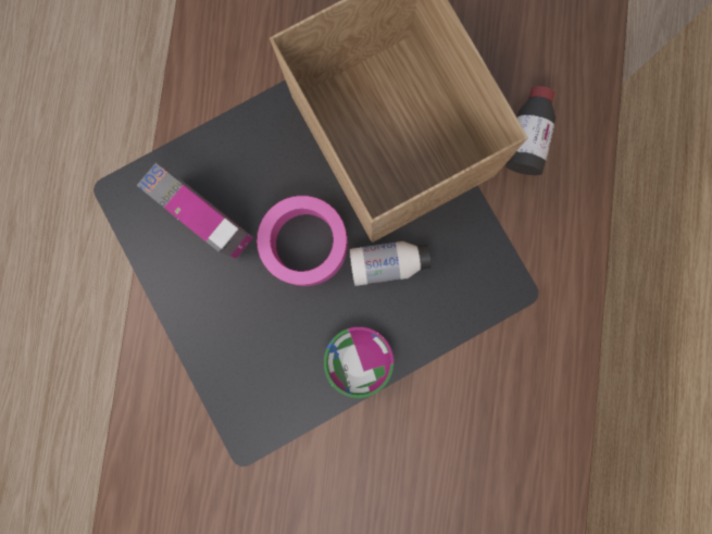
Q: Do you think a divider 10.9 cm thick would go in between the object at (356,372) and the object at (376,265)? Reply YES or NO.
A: NO
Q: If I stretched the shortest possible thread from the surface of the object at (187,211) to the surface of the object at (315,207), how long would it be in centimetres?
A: 1.4
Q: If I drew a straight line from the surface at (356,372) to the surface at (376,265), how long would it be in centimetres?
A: 13.7
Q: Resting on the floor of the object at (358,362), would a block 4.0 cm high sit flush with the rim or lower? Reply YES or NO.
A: NO
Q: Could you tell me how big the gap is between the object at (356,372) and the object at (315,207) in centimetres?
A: 6.5
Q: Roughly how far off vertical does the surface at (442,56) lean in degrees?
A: 0
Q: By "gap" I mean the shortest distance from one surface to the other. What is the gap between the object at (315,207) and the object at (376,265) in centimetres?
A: 0.4
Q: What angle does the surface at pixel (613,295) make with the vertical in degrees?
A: 0
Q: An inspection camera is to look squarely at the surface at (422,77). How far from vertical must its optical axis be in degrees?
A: 0
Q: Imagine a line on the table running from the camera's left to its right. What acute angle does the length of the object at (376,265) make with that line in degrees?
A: 8
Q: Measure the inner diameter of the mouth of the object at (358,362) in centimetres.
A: 7.7
